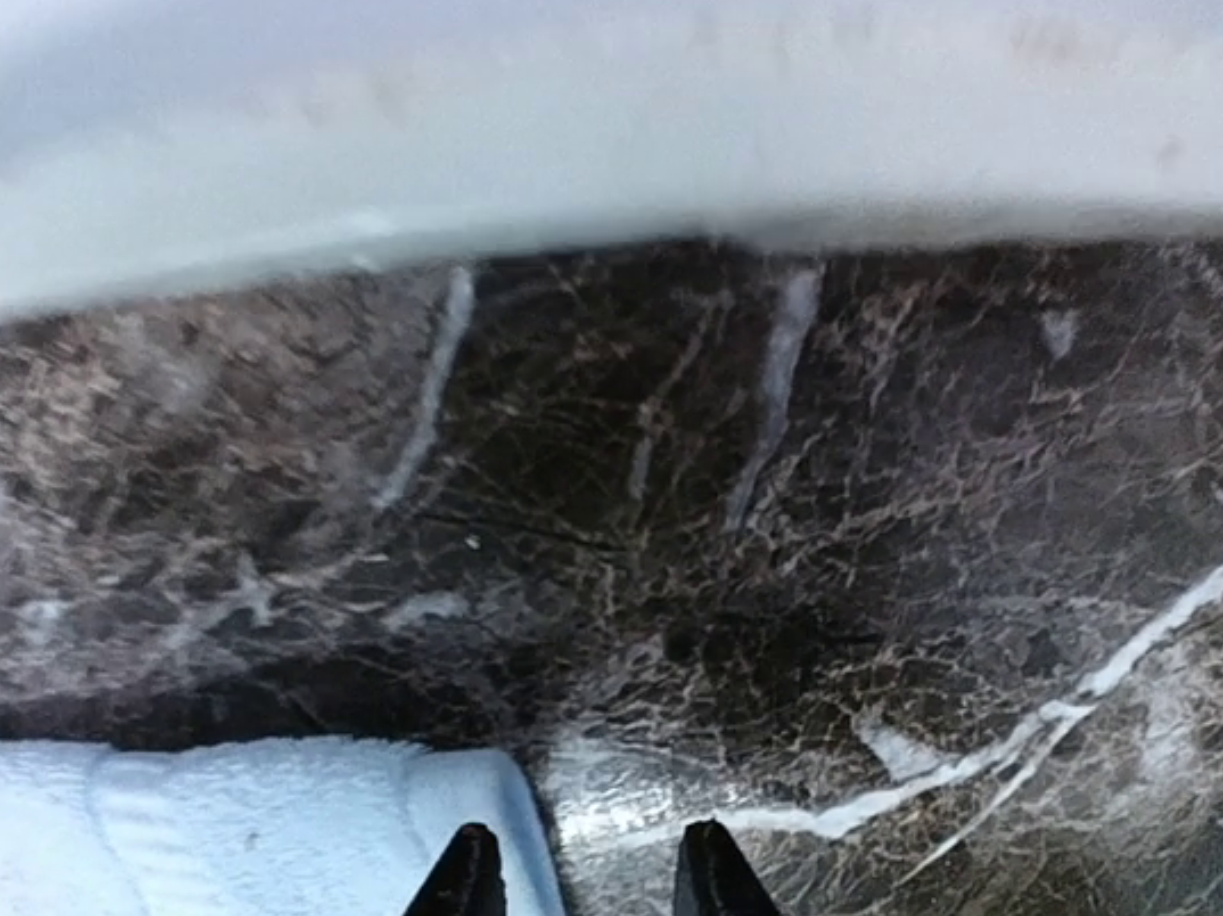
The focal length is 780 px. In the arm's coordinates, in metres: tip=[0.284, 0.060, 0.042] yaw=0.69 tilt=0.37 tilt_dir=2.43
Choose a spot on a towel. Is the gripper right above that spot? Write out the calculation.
Towel: pixel (53, 871)
Where the gripper would land: (603, 755)
Error right in the image ≈ -0.122 m
Error up in the image ≈ -0.041 m
Image right, in the arm's axes = (cos(yaw), sin(yaw)) = (cos(0.69), sin(0.69)) = (0.771, 0.637)
Image up, in the arm's axes = (-sin(yaw), cos(yaw)) = (-0.637, 0.771)
Move = error right × image right + error up × image up = -0.122 × (0.771, 0.637) + (-0.041) × (-0.637, 0.771) = (-0.068, -0.109) m
New position = tip + move = (0.284, 0.060) + (-0.068, -0.109) = (0.216, -0.049) m
Distance to move = √((-0.068)² + (-0.109)²) = 0.128 m
Lined up (within 0.02 m)? 0.128 ≥ 0.02, so no
